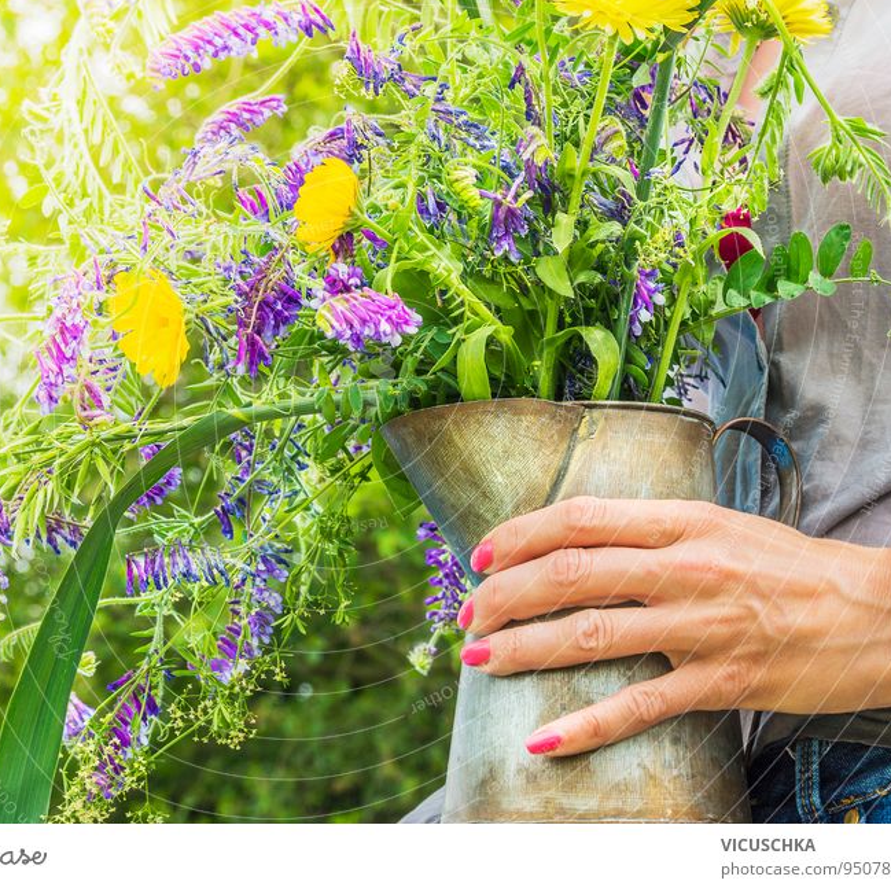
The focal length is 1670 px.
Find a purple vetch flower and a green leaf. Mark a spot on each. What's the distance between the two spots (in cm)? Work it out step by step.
Purple vetch flower: pixel (235, 36), depth ≈ 60.9 cm
Green leaf: pixel (73, 626), depth ≈ 58.9 cm
Gap across the image ≈ 22.0 cm
Depth gap = 60.9 - 58.9 = 2.0 cm
Total distance = √(gap across the image² + depth gap²) = √(22.0² + 2.0²) = 22.1 cm
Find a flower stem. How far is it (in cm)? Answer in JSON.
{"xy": [574, 210], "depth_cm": 54.4}
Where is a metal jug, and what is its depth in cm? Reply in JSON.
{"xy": [507, 711], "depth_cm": 56.4}
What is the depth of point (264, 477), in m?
0.633
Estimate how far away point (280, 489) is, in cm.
64.2
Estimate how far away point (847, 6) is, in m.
0.711
